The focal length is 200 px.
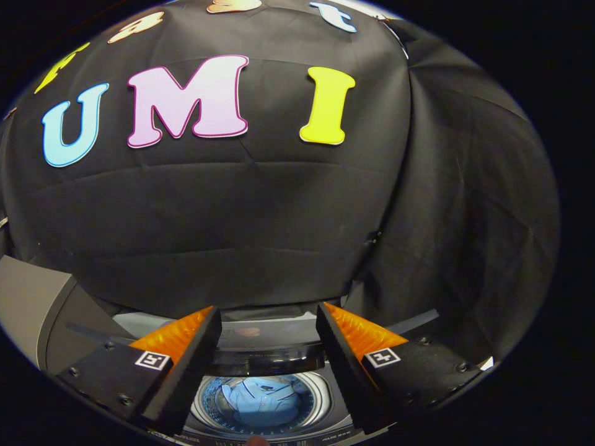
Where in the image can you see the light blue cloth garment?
[260, 401]

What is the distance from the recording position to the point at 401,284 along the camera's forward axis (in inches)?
27.75

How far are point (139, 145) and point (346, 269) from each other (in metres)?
0.947

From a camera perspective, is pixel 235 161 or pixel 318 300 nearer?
pixel 235 161

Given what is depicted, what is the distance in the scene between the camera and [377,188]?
2.338ft

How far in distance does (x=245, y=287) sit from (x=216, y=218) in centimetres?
35.9

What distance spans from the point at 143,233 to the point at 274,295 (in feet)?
1.977

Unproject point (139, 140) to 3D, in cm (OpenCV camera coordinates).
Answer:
(-42.2, -27.6, 39.0)

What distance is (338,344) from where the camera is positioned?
0.091m

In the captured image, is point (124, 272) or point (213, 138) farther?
point (124, 272)

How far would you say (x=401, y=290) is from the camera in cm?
70.2

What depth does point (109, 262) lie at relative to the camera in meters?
0.514

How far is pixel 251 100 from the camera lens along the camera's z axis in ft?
1.455

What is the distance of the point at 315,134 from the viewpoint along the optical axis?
54.9cm

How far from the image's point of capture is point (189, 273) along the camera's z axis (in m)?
0.648

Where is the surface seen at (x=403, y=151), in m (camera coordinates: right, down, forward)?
(0.409, -0.309, 0.651)

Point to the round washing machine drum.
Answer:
(317, 406)

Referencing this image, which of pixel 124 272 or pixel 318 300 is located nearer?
pixel 124 272

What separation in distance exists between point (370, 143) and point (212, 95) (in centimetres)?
51.4
